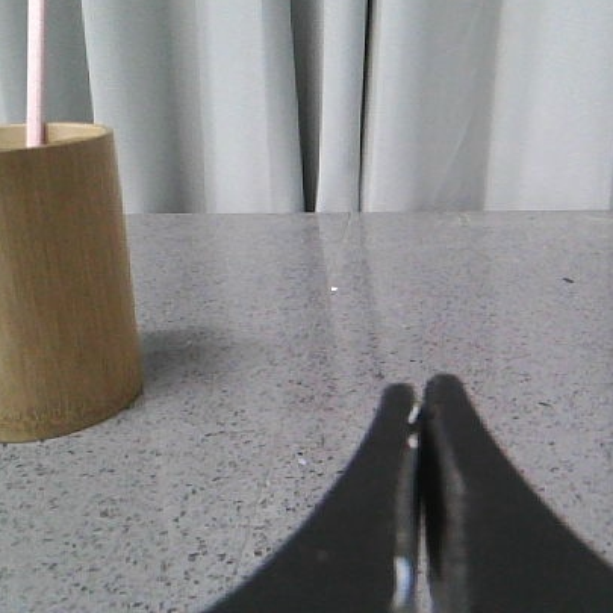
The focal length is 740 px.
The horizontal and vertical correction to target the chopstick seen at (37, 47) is 18.7 centimetres to the left and 2.7 centimetres up.
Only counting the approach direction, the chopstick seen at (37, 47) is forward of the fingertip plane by 26.8 centimetres.
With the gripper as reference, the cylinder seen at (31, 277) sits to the left.
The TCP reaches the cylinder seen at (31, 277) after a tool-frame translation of 16.2 centimetres to the left, 5.4 centimetres down and 18.2 centimetres forward.
